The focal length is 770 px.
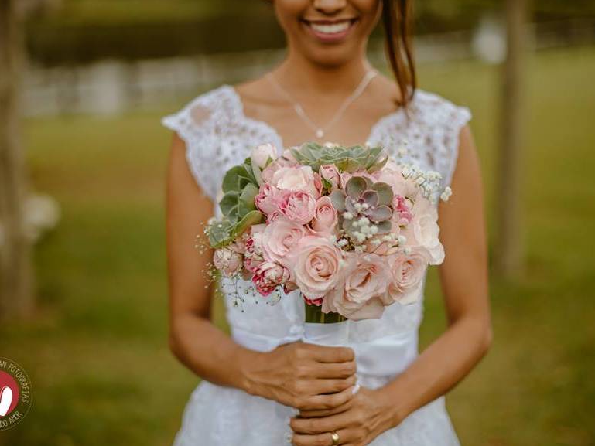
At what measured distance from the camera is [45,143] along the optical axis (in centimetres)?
1446

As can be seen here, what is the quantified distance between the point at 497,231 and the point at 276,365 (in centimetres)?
498

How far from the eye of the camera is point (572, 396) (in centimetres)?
500

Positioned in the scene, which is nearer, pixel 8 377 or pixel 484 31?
pixel 8 377

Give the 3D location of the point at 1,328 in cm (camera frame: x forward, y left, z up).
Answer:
(622, 236, -84)

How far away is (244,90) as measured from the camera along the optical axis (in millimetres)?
2609

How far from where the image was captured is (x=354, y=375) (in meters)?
2.10

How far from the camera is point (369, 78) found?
2590mm

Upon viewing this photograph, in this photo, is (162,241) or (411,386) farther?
(162,241)

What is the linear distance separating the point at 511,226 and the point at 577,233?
164cm

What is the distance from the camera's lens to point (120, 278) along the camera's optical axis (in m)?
7.43

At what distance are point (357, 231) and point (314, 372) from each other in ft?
1.54

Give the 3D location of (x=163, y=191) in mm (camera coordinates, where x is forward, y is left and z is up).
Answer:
(10569, 1819, 431)

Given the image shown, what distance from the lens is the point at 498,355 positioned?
569 cm

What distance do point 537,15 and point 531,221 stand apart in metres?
3.32

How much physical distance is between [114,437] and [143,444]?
0.64ft

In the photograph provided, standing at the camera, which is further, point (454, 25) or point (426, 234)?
point (454, 25)

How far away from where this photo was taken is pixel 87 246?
8.26m

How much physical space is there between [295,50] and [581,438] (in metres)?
3.27

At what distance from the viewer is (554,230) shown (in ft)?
26.5

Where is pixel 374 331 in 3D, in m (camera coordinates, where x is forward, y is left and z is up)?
(2.42, -0.24, -0.34)

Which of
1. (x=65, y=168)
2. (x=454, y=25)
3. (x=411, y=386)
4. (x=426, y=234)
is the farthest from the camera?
(x=454, y=25)

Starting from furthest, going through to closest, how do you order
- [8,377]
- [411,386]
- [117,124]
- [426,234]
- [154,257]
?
[117,124] > [154,257] > [8,377] > [411,386] > [426,234]
